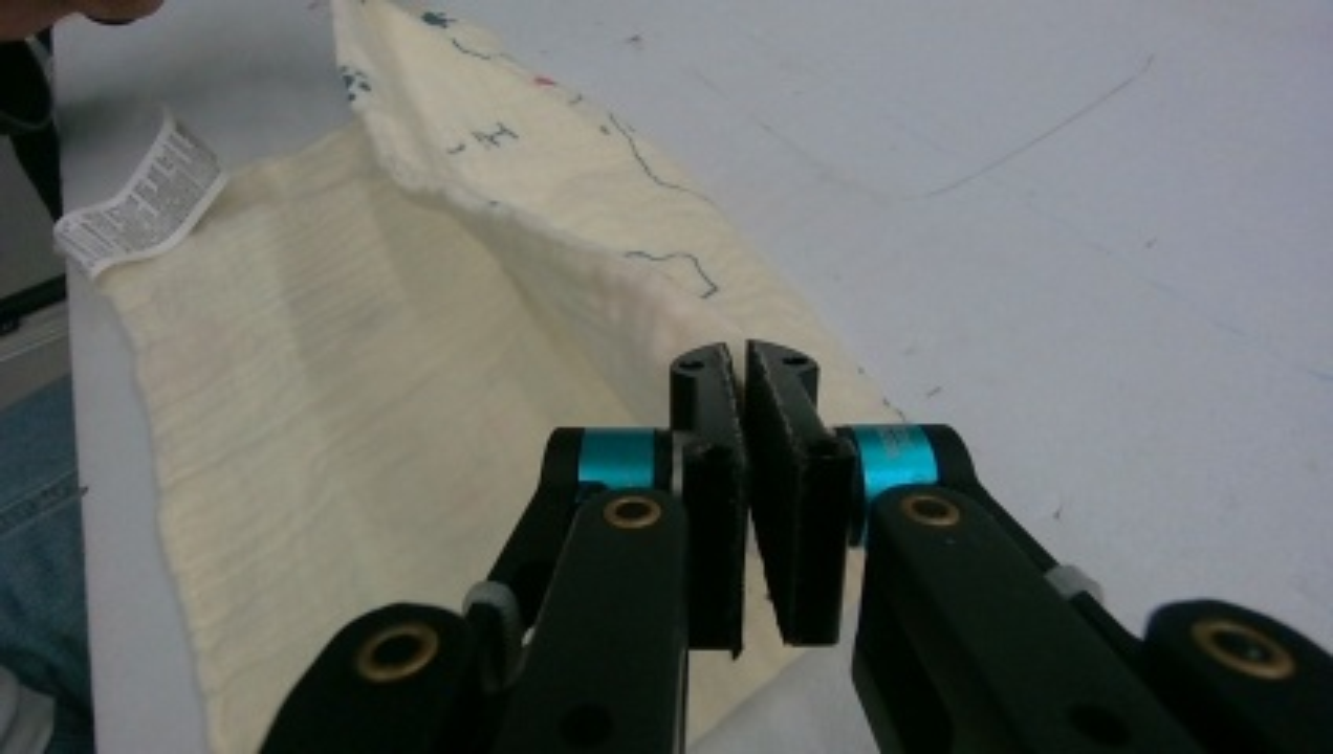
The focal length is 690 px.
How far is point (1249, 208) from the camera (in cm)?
20.6
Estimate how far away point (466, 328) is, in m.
0.223
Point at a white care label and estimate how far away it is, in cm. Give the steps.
Position in the image: (127, 227)
Opposite edges: (83, 266), (203, 146)
Size in pixels = sqrt((203 - 83)^2 + (266 - 146)^2) = 170 px
Real size ≈ 6.3 cm
Depth = focal length * real size / size in pixels = 690 * 6.3 / 170 = 25.6 cm
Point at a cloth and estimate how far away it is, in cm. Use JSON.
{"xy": [441, 284], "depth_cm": 23.8}
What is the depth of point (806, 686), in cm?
14.7
